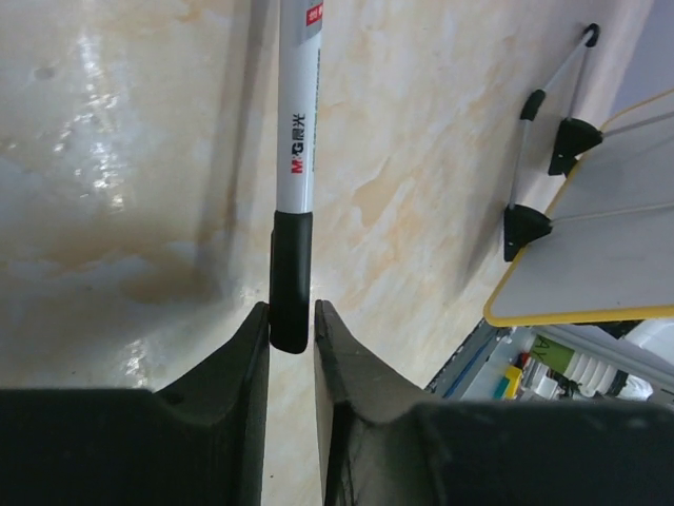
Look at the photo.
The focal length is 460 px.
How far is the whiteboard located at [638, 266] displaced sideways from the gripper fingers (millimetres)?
Right 228 mm
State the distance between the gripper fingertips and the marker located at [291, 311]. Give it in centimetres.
Approx. 1.6 cm
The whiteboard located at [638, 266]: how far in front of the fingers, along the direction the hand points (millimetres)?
Approx. 105 mm
